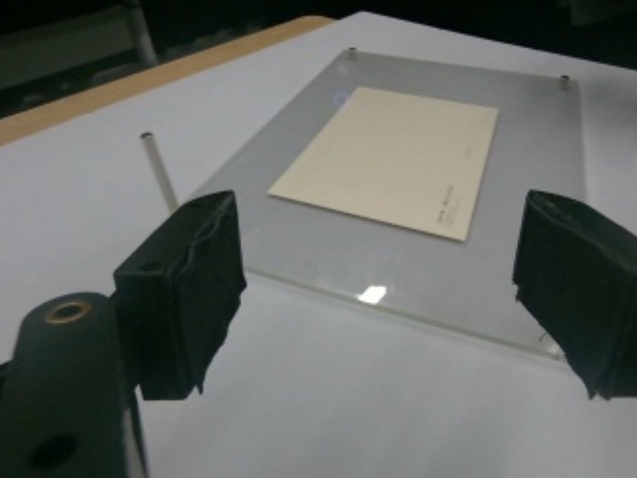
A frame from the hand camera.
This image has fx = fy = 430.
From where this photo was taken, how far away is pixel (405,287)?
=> About 22.9 centimetres
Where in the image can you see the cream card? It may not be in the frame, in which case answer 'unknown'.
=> (391,158)
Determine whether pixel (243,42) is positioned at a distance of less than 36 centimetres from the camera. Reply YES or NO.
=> NO
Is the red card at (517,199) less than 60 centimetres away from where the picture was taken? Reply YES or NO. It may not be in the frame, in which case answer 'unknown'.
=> unknown
